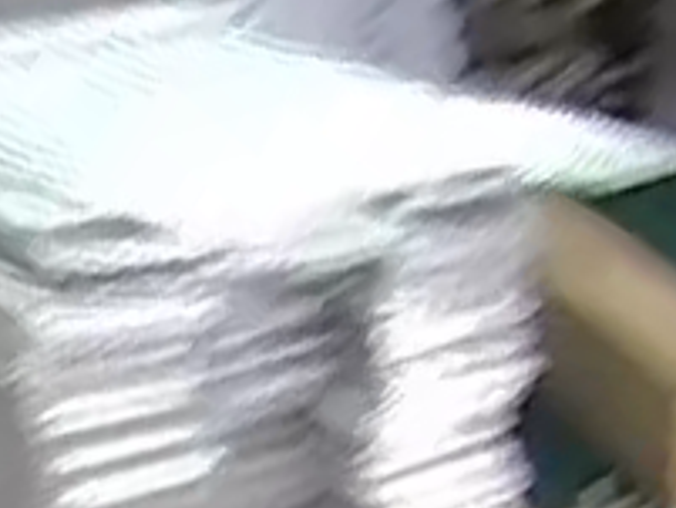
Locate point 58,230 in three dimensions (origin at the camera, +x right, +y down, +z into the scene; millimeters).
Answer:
(-87, -7, 640)

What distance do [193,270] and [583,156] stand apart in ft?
0.513

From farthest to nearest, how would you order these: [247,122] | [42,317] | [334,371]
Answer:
[247,122] → [334,371] → [42,317]

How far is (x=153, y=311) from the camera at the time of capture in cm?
65.2

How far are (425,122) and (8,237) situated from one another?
0.196m

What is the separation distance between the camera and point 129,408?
2.166 feet

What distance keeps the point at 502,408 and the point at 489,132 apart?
0.105 metres

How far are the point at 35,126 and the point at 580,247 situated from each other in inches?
9.34

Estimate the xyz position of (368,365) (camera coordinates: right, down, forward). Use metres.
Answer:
(0.010, 0.038, 0.710)

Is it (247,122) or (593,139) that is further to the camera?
(247,122)

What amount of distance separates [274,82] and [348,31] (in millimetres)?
407

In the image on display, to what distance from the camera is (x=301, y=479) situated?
0.726 meters

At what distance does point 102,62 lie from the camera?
84.4 cm

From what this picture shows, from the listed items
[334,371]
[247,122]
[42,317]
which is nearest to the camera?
[42,317]

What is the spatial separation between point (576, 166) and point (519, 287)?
0.047m

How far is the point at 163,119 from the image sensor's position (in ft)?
2.780

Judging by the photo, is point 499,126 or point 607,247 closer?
point 499,126

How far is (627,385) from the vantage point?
924 millimetres

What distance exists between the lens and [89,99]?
2.827ft

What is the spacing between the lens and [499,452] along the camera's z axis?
73.9cm

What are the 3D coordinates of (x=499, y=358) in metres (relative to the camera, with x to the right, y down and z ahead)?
(0.057, 0.037, 0.728)

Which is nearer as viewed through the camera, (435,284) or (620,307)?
(435,284)

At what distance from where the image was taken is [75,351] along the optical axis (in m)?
0.645
